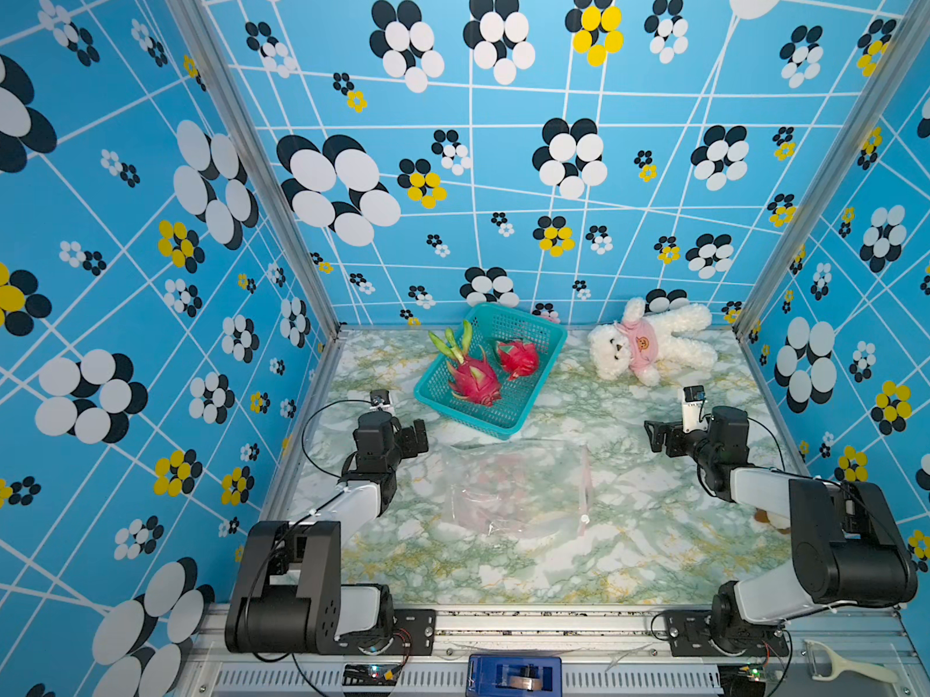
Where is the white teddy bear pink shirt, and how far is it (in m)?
(643, 339), 1.078 m
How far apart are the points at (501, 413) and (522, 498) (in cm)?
21.9
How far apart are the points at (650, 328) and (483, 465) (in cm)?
54.3
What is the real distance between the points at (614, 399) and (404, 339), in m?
0.597
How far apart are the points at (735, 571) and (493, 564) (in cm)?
46.3
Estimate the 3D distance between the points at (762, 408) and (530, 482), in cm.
60.8
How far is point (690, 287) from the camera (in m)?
1.151
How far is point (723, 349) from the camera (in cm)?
117.5
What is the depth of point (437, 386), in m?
1.028
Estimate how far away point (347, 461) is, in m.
0.710
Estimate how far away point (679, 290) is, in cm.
117.5
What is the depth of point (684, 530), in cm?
87.0
